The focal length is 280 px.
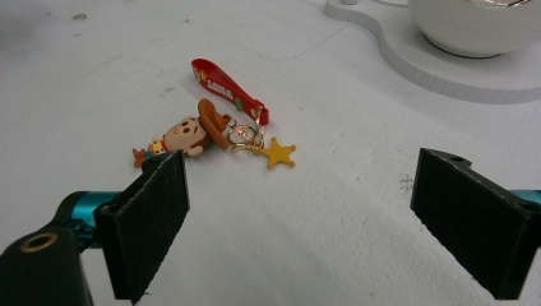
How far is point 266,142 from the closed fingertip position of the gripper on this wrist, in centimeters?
10.3

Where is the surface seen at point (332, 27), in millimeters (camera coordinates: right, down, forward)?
(74, -149, 329)

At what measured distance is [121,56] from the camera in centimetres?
30.5

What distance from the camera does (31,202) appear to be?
187mm

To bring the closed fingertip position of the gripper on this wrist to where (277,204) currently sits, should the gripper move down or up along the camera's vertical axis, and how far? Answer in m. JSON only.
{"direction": "down", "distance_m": 0.027}

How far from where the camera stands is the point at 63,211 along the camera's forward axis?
0.071m

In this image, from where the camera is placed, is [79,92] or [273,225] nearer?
[273,225]

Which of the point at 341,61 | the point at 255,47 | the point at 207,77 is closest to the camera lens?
the point at 207,77

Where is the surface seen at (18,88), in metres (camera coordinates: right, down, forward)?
(-0.251, -0.064, 0.275)

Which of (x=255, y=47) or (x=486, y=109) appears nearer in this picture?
(x=486, y=109)

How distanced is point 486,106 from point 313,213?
184mm

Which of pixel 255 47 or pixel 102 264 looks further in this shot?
pixel 255 47

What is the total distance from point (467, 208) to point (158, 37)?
0.351 m

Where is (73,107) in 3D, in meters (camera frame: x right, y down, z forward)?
(-0.179, -0.041, 0.250)

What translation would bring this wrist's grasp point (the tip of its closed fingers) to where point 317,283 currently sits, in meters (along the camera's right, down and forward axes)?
(0.016, 0.063, 0.034)

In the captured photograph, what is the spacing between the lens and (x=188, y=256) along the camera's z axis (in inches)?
6.24

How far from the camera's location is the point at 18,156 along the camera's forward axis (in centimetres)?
21.5

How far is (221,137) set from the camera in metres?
0.192

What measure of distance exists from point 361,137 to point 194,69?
0.161 meters

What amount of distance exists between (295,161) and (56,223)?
0.151 m

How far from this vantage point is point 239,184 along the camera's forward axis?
19.0 cm

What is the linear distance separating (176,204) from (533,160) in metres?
0.240

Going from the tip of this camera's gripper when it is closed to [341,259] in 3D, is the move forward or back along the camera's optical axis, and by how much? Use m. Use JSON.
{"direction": "forward", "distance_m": 0.042}

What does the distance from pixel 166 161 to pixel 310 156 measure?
0.132 m

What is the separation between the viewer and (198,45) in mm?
314

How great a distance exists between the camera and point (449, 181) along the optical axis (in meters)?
0.082

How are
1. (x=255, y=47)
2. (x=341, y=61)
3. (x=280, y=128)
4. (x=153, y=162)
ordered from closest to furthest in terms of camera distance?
(x=153, y=162)
(x=280, y=128)
(x=341, y=61)
(x=255, y=47)
